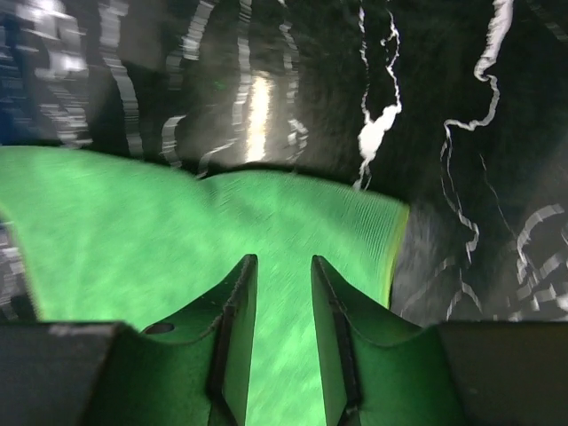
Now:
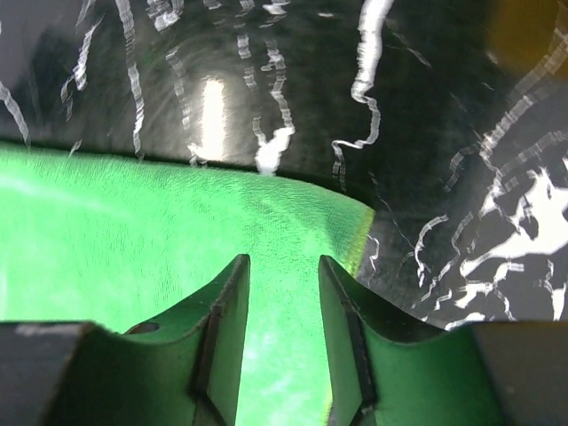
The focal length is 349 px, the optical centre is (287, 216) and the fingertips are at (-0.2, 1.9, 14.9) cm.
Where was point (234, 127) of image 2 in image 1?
[341, 103]
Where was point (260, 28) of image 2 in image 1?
[385, 2]
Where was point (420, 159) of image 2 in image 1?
[538, 142]
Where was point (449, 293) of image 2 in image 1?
[551, 291]
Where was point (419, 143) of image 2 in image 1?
[541, 125]
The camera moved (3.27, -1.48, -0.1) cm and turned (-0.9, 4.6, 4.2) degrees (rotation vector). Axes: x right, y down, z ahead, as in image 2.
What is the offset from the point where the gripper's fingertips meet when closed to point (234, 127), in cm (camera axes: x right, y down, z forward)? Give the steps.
In image 1: (341, 103)
Lens distortion: small
Corrected for the turn = (341, 103) rotated by (0.9, -4.6, -4.2) degrees = (304, 95)
Disparity in x = 304 - 234 = 70 px
Pixels from centre = 304 - 287 = 17 px
Depth = (focal length · move right - pixels from centre · move ahead) / disparity = (349 · 3.27 - 17 · (-0.1)) / 70 = (1141.23 - (-1.7)) / 70 = 1142.93 / 70 = 16.3 cm
Right of the camera = (x - centre x) · depth / focal length = (234 - 287) · 16.3 / 349 = -2.5 cm
Down from the camera = (y - centre y) · depth / focal length = (127 - 216) · 16.3 / 349 = -4.2 cm
Offset = (right, down, depth) - fingertips = (-2.5, -4.2, 16.3) - (-0.2, 1.9, 14.9) = (-2.3, -6.1, 1.4) cm
Between the fingers? no
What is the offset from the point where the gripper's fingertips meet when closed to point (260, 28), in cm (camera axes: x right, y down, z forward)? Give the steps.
In image 1: (385, 2)
Lens distortion: small
Corrected for the turn = (385, 2) rotated by (0.9, -4.6, -4.2) degrees = (340, -7)
Disparity in x = 340 - 260 = 80 px
Pixels from centre = 340 - 287 = 53 px
Depth = (focal length · move right - pixels from centre · move ahead) / disparity = (349 · 3.27 - 53 · (-0.1)) / 80 = (1141.23 - (-5.3)) / 80 = 1146.53 / 80 = 14.3 cm
Right of the camera = (x - centre x) · depth / focal length = (260 - 287) · 14.3 / 349 = -1.1 cm
Down from the camera = (y - centre y) · depth / focal length = (28 - 216) · 14.3 / 349 = -7.7 cm
Offset = (right, down, depth) - fingertips = (-1.1, -7.7, 14.3) - (-0.2, 1.9, 14.9) = (-0.9, -9.6, -0.6) cm
Between the fingers? no
